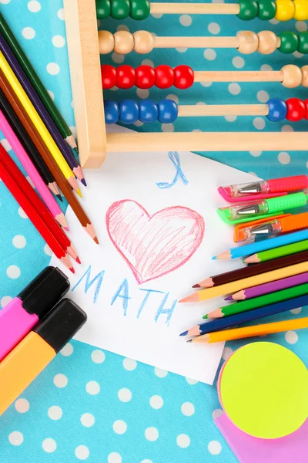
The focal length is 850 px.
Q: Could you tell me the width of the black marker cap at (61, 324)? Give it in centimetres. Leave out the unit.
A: 2.0
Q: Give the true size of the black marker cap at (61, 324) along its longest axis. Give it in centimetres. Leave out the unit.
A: 3.0
